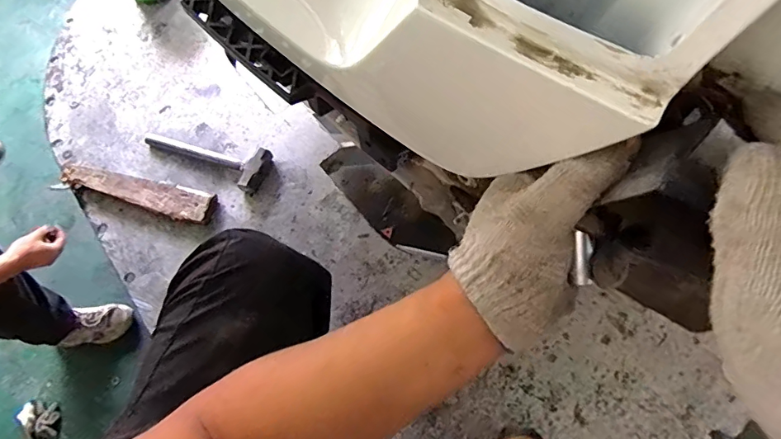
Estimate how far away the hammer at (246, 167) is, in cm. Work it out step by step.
Edge pixels: (145, 135), (258, 189)
Actual span across the view ≈ 29.9 cm
Span in the image = √((258 - 145)² + (189 - 135)²) = 125 px
Focal length ≈ 470 px
Distance = focal length × actual span / span in the image = 470 × 29.9 / 125 = 112.4 cm
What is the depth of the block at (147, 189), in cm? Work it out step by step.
Edge pixels: (61, 172), (212, 212)
Actual span across the view ≈ 36.5 cm
Span in the image = √((212 - 61)² + (212 - 172)²) = 156 px
Distance = focal length × actual span / span in the image = 470 × 36.5 / 156 = 110.0 cm
